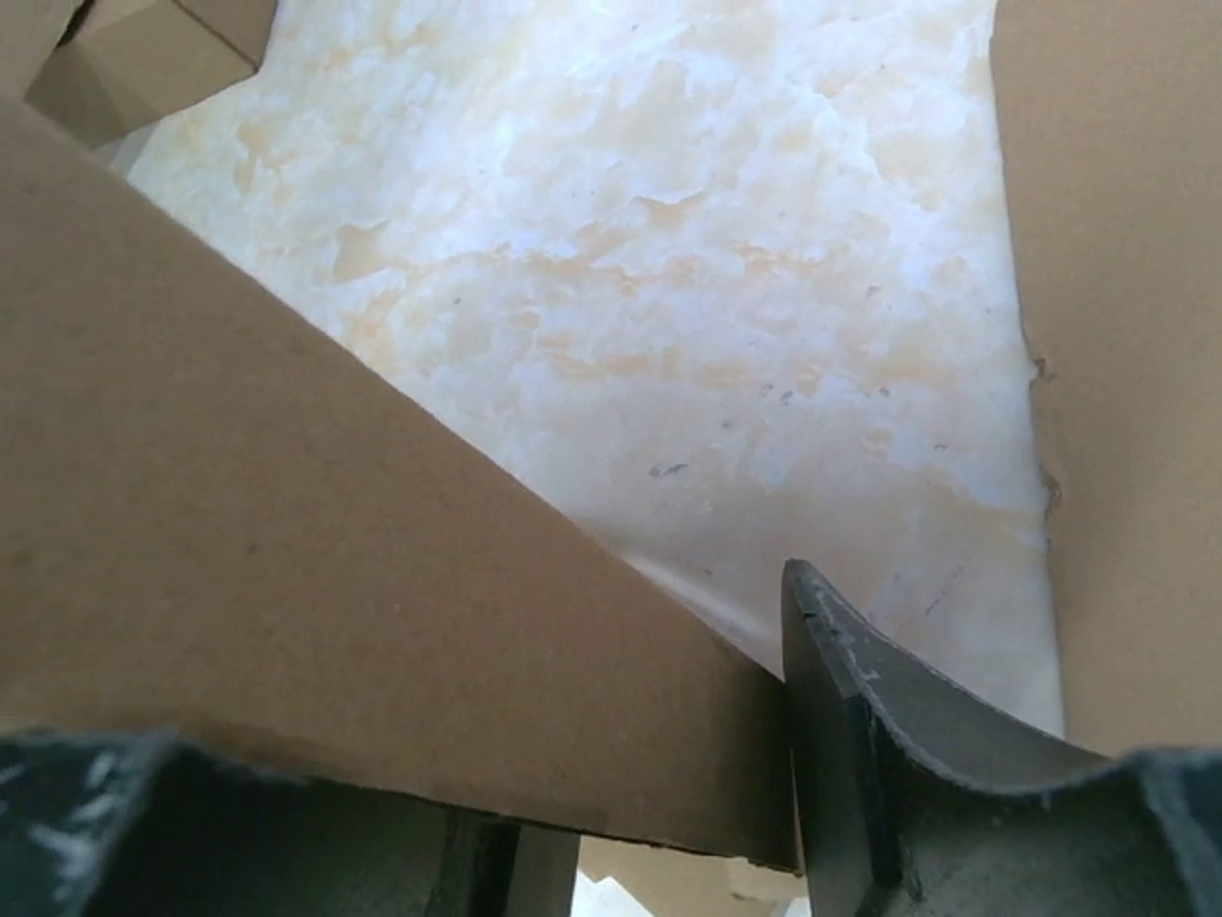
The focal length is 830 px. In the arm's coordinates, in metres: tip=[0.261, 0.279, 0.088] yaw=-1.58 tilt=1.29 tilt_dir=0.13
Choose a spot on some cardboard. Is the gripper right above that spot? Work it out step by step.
Cardboard: pixel (222, 554)
Going straight down, the gripper lands at: (820, 645)
Offset right in the picture: about 0.019 m (measured in the arm's xy plane; from this camera angle, the point appears left of the landing spot)
Offset up in the picture: about -0.025 m (measured in the arm's xy plane; from this camera angle, the point appears above the landing spot)
Picture right, in the arm's axes = (cos(yaw), sin(yaw)) = (cos(-1.58), sin(-1.58)) = (-0.009, -1.000)
Picture up, in the arm's axes = (-sin(yaw), cos(yaw)) = (1.000, -0.009)
Move = offset right * picture right + offset up * picture up = 0.019 * (-0.009, -1.000) + (-0.025) * (1.000, -0.009) = (-0.025, -0.019) m
Target = tip + move = (0.261, 0.279) + (-0.025, -0.019) = (0.236, 0.260) m
Length of the move = sqrt((-0.025)^2 + (-0.019)^2) = 0.031 m
Lined up (within 0.02 m)? 0.031 >= 0.02, so no
